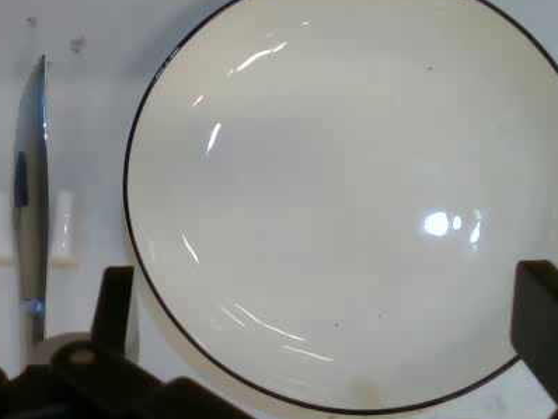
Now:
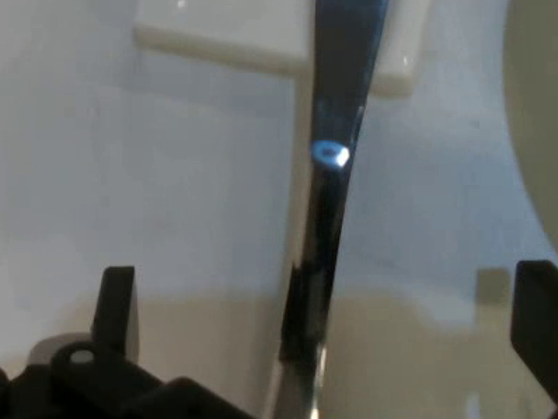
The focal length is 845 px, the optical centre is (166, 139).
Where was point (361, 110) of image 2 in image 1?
[47, 279]
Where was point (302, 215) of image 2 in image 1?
[27, 345]
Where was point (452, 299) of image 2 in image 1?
hidden
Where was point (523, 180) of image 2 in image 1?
[139, 302]
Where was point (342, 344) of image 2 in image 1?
hidden
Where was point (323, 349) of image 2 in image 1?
out of view
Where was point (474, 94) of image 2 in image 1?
[109, 259]
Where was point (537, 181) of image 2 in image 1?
[146, 301]
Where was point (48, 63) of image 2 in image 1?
out of view
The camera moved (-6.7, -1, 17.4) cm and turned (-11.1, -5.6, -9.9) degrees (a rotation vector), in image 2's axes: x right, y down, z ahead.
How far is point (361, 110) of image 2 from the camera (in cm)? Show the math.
Same point in image 1: (47, 279)
Lens distortion: small
With the camera's turn undone = (47, 279) rotated by (11.1, 5.6, 9.9) degrees = (123, 99)
Disparity in x = 123 - 361 = -238 px
Pixels from centre = 123 - 166 = -43 px
Depth = (focal length * move right - pixels from centre * move ahead) / disparity = (845 * (-6.7) - (-43) * 17.4) / (-238) = (-5661.5 - (-748.2)) / (-238) = -4913.3 / (-238) = 20.6 cm
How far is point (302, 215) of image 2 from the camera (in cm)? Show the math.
Same point in image 1: (27, 345)
Lens distortion: small
With the camera's turn undone = (27, 345) rotated by (11.1, 5.6, 9.9) degrees = (95, 158)
Disparity in x = 95 - 302 = -207 px
Pixels from centre = 95 - 166 = -71 px
Depth = (focal length * move right - pixels from centre * move ahead) / disparity = (845 * (-6.7) - (-71) * 17.4) / (-207) = (-5661.5 - (-1235.4)) / (-207) = -4426.1 / (-207) = 21.4 cm
